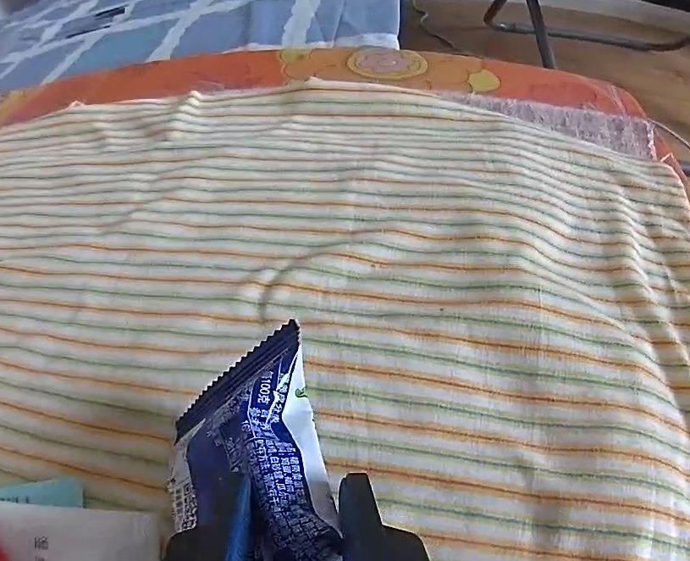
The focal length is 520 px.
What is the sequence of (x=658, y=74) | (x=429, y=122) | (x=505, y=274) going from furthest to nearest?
(x=658, y=74) → (x=429, y=122) → (x=505, y=274)

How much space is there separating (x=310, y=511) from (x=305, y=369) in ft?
0.245

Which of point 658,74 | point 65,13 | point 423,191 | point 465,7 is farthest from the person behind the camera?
point 465,7

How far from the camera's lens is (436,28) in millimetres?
1253

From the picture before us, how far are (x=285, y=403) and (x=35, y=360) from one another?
0.411ft

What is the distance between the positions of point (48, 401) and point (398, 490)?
135mm

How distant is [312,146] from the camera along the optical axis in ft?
0.896

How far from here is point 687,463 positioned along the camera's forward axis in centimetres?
15.0

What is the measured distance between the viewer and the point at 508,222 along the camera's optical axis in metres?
0.226

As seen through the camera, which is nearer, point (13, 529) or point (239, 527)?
point (239, 527)

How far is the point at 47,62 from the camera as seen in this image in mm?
567

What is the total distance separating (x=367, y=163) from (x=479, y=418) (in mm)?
143

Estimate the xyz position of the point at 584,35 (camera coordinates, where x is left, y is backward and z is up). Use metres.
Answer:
(-0.669, -1.227, 0.695)

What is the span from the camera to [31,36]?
2.245 ft

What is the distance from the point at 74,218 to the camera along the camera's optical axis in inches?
9.77

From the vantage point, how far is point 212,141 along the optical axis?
282mm

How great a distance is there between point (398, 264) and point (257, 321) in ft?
0.201

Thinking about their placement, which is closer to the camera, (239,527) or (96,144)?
(239,527)

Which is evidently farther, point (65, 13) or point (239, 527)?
point (65, 13)

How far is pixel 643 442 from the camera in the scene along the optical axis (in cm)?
15.5

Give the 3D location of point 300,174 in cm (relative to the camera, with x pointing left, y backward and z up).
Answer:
(2.2, -25.6, 5.3)

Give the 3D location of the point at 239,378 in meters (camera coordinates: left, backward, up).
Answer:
(0.029, -0.141, -0.027)

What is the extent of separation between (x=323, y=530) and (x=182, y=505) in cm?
4.7
